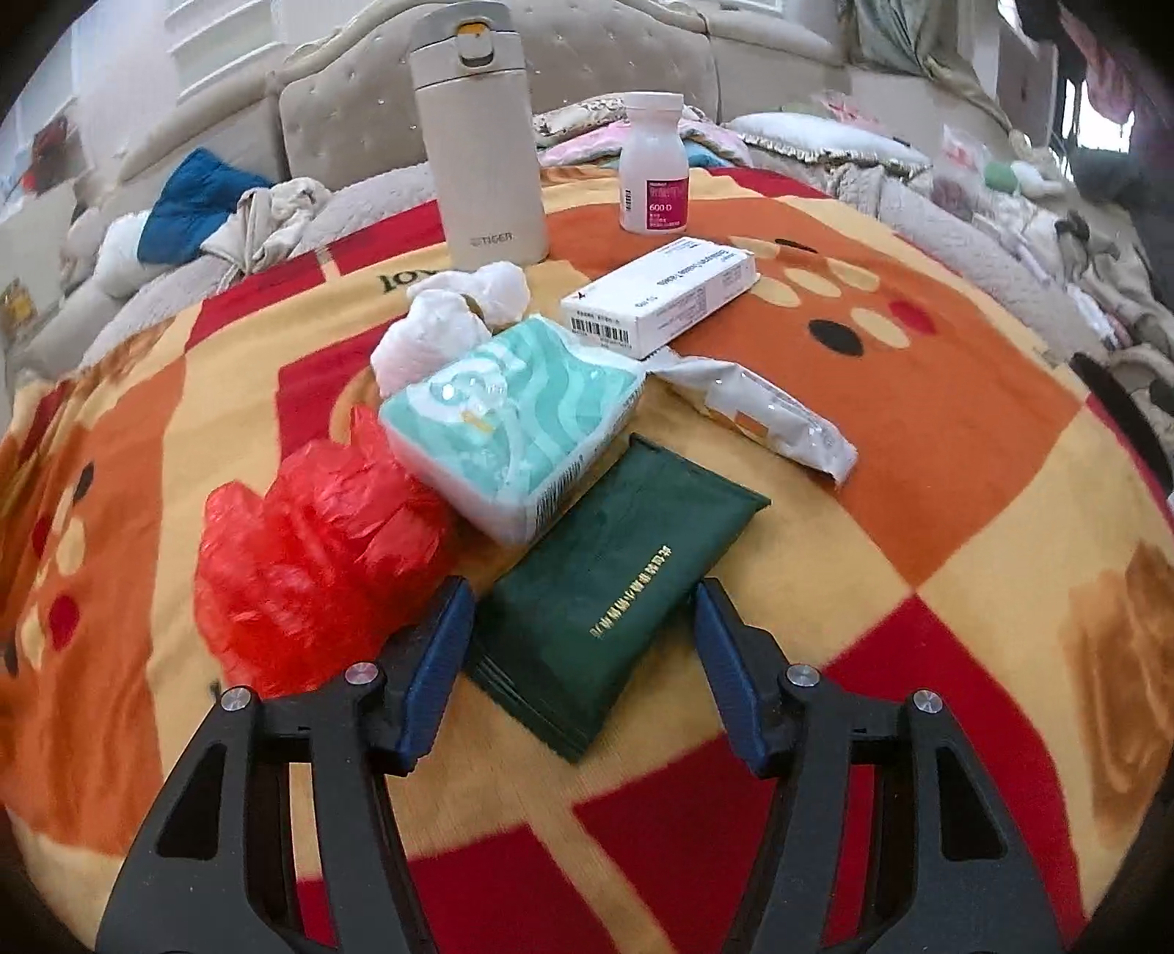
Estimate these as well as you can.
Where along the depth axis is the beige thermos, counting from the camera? About 18.7 centimeters.
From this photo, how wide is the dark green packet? About 4.2 centimeters.
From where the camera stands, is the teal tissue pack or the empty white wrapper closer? The teal tissue pack.
